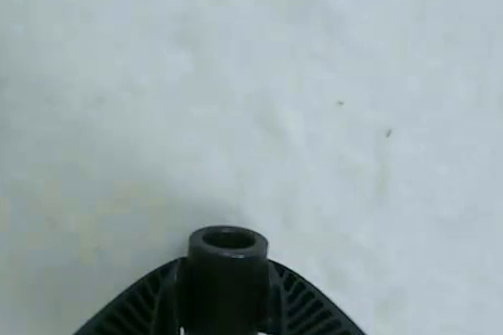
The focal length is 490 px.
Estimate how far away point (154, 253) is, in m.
0.134
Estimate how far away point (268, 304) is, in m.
0.120
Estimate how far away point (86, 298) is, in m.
0.138
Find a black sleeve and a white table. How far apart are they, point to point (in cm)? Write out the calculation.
Black sleeve: pixel (224, 318), depth ≈ 11.9 cm
White table: pixel (409, 85), depth ≈ 12.0 cm
Gap in the image plane ≈ 7.3 cm
Depth gap = 12.0 − 11.9 = 0.1 cm
Total distance = √(gap in the image plane² + depth gap²) = √(7.3² + 0.1²) = 7.3 cm
